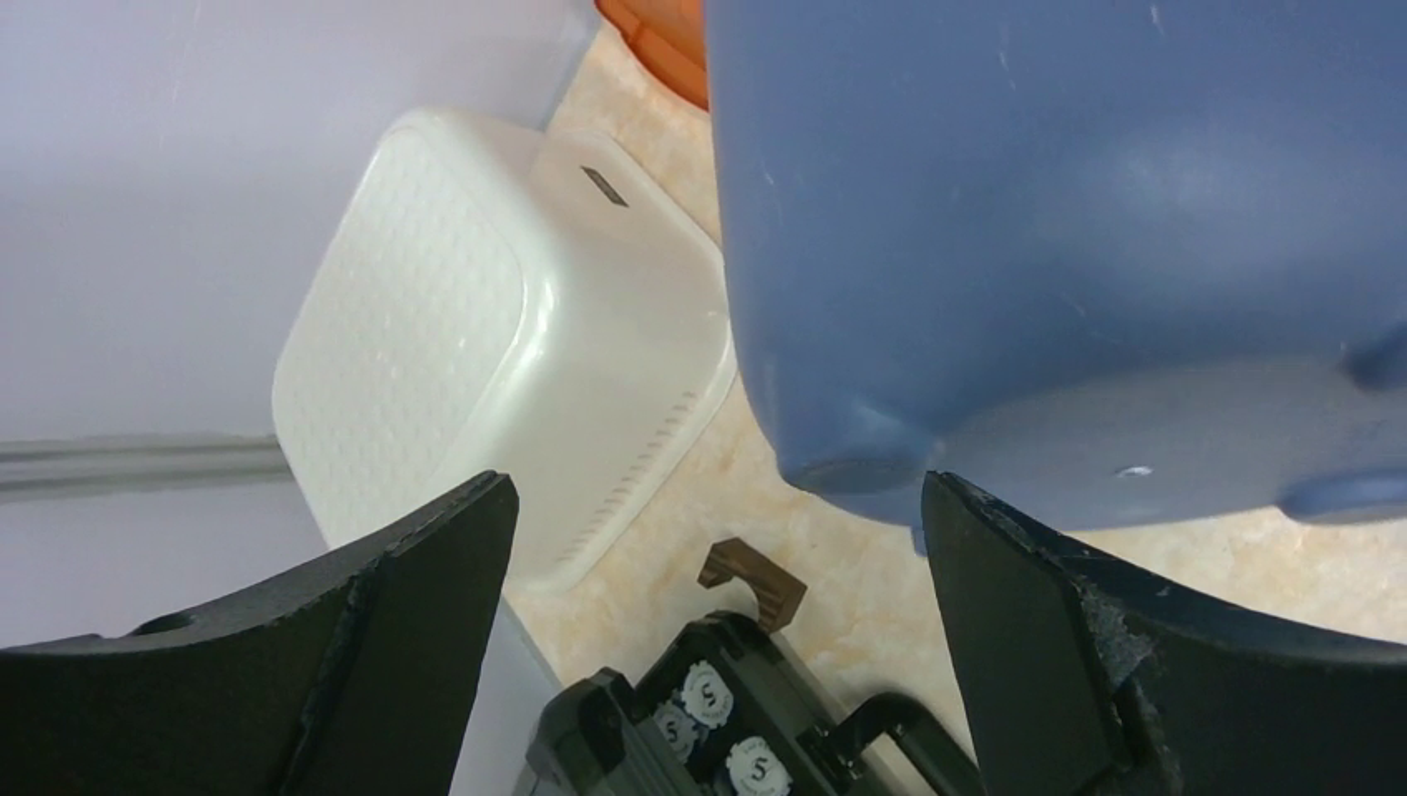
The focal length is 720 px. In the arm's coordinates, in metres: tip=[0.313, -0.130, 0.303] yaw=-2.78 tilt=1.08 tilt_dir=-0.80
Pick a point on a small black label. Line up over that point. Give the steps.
Small black label: at (603, 183)
Where the gripper would land: (1029, 468)
Offset right in the image ≈ -0.255 m
Offset up in the image ≈ 0.191 m
Image right, in the arm's axes = (cos(yaw), sin(yaw)) = (cos(-2.78), sin(-2.78)) = (-0.935, -0.354)
Image up, in the arm's axes = (-sin(yaw), cos(yaw)) = (0.354, -0.935)
Move = offset right × image right + offset up × image up = -0.255 × (-0.935, -0.354) + 0.191 × (0.354, -0.935) = (0.306, -0.088) m
Goal = tip + move = (0.313, -0.130) + (0.306, -0.088) = (0.619, -0.218) m
Length of the move = √(0.306² + (-0.088)²) = 0.318 m
Already lined up (within 0.02 m)? 0.318 ≥ 0.02, so no
